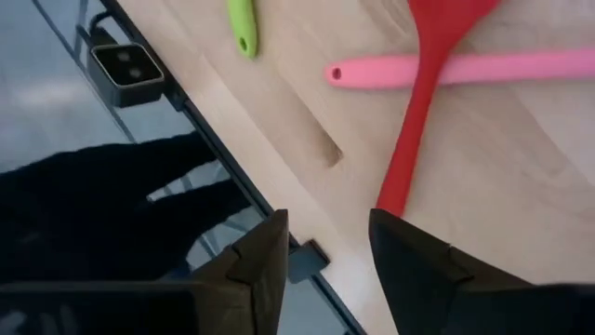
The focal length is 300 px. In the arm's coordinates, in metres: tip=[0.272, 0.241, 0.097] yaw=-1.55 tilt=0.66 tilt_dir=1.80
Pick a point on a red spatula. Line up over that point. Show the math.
Red spatula: pixel (423, 112)
Where the gripper would land: (399, 153)
Error right in the picture ≈ 0.007 m
Error up in the picture ≈ 0.024 m
Picture right, in the arm's axes = (cos(yaw), sin(yaw)) = (cos(-1.55), sin(-1.55)) = (0.021, -1.000)
Picture up, in the arm's axes = (-sin(yaw), cos(yaw)) = (1.000, 0.021)
Move = error right · picture right + error up · picture up = 0.007 · (0.021, -1.000) + 0.024 · (1.000, 0.021) = (0.024, -0.006) m
New position = tip + move = (0.272, 0.241) + (0.024, -0.006) = (0.296, 0.235) m
Distance to move = √(0.024² + (-0.006)²) = 0.025 m
Already lined up (within 0.02 m)? 0.025 ≥ 0.02, so no
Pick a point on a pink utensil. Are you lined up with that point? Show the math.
Pink utensil: pixel (465, 69)
Where the gripper would land: (399, 153)
Error right in the picture ≈ 0.019 m
Error up in the picture ≈ 0.044 m
Picture right, in the arm's axes = (cos(yaw), sin(yaw)) = (cos(-1.55), sin(-1.55)) = (0.021, -1.000)
Picture up, in the arm's axes = (-sin(yaw), cos(yaw)) = (1.000, 0.021)
Move = error right · picture right + error up · picture up = 0.019 · (0.021, -1.000) + 0.044 · (1.000, 0.021) = (0.044, -0.018) m
New position = tip + move = (0.272, 0.241) + (0.044, -0.018) = (0.316, 0.223) m
Distance to move = √(0.044² + (-0.018)²) = 0.048 m
Lined up (within 0.02 m)? 0.048 ≥ 0.02, so no
